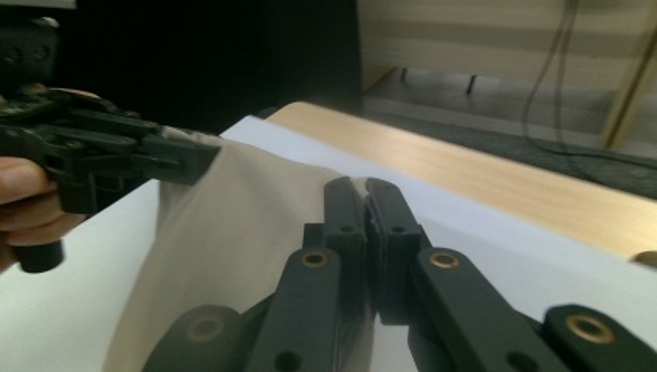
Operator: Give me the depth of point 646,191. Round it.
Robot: 1.11 m
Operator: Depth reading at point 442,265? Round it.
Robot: 0.07 m
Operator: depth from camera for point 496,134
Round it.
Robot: 1.47 m
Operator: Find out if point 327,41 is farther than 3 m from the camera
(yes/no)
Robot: No
